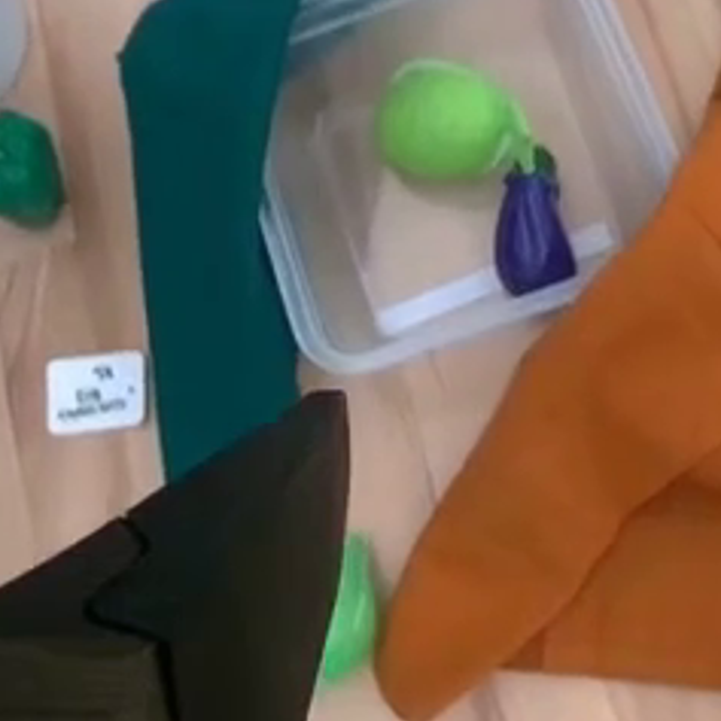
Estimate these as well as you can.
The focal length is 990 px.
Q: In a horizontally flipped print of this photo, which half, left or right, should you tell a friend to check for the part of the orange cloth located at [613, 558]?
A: left
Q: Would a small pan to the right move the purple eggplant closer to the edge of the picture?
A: no
